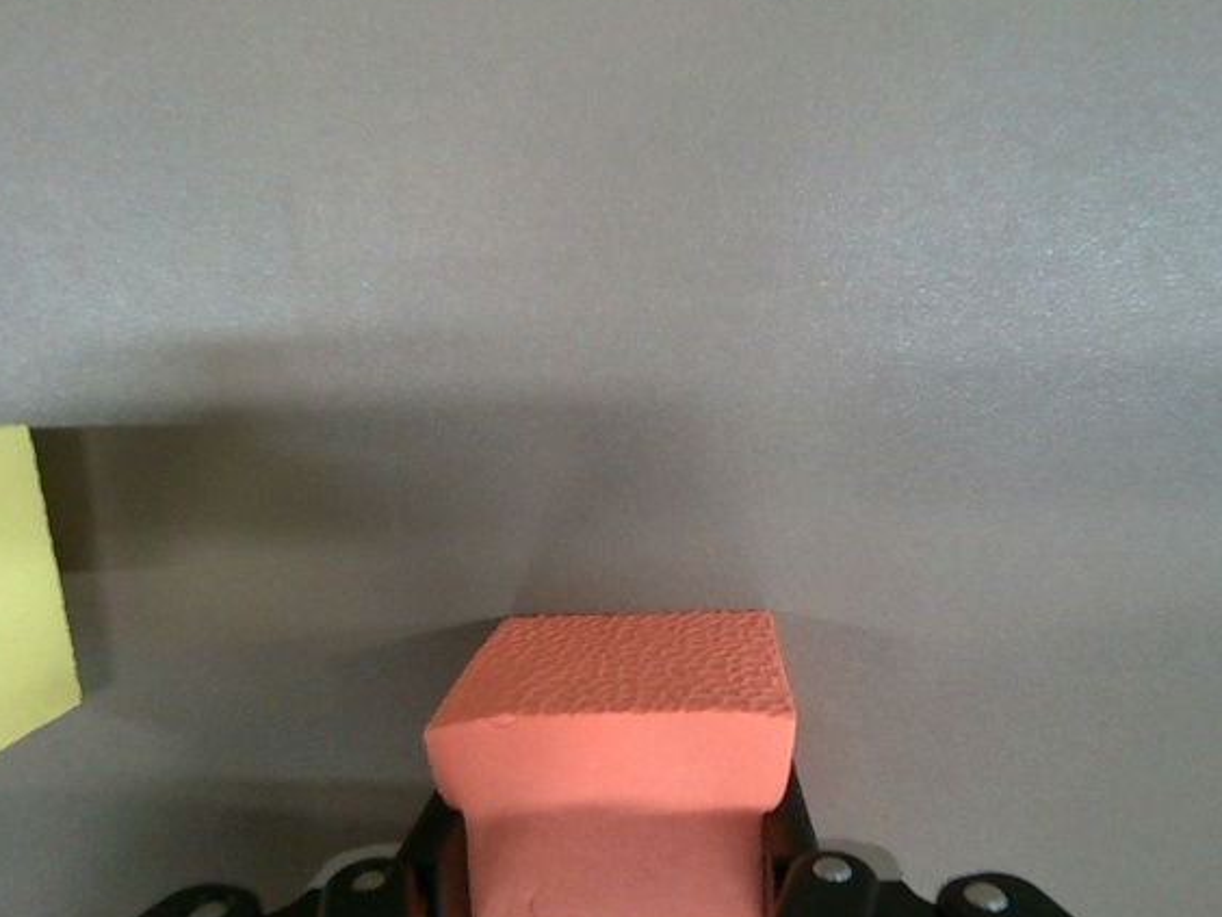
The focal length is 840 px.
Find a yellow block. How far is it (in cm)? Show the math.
Location: (29, 683)
Edge pixels: (29, 434), (29, 731)
Span in pixels = 731 − 434 = 297 px
Actual span ≈ 6.4 cm
Depth = focal length × actual span ÷ span in pixels = 840 × 6.4 ÷ 297 = 18.1 cm
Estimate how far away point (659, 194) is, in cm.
17.6
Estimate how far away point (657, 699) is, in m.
0.134
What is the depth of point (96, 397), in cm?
18.6
